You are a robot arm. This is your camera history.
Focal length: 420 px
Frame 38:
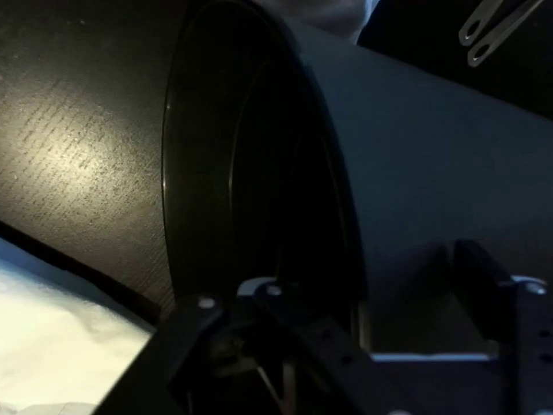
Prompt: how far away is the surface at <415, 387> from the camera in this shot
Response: 0.086 m

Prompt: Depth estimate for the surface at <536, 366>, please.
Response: 0.082 m

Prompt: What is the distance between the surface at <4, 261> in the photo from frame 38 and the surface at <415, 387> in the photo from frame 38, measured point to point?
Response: 0.324 m

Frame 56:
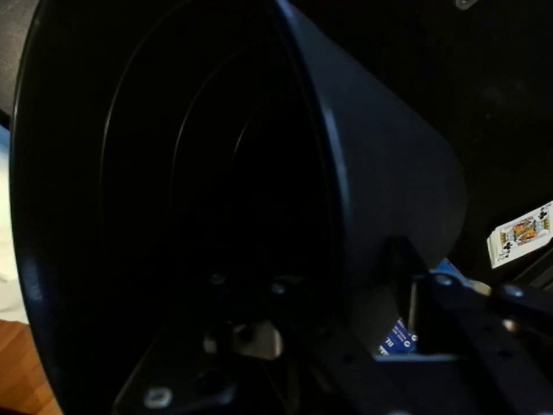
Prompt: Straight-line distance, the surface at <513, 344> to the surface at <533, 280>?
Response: 0.644 m

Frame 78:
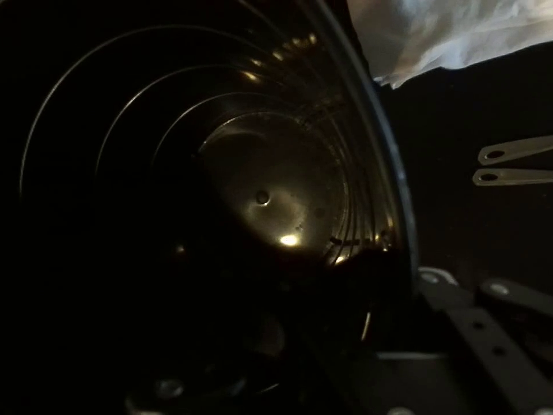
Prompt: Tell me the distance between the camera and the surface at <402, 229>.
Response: 0.110 m

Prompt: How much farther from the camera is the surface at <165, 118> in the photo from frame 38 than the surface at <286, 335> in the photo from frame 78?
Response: 0.216 m

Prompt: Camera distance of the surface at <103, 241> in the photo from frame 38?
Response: 0.364 m

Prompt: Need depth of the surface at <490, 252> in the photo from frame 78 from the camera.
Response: 0.454 m

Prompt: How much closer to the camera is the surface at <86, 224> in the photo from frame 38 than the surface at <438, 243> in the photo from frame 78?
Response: 0.103 m

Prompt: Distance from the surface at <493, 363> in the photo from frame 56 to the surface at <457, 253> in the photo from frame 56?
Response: 0.533 m

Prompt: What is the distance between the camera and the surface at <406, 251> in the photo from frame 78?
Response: 0.111 m

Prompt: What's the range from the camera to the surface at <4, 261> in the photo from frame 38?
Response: 0.319 m

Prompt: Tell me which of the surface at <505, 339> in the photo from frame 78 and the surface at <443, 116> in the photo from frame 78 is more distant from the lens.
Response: the surface at <443, 116> in the photo from frame 78

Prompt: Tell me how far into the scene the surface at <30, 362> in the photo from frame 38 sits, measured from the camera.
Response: 0.349 m

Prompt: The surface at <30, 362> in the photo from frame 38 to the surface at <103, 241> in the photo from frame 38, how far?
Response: 0.110 m

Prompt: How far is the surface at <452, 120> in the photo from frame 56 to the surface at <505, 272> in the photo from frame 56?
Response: 0.287 m

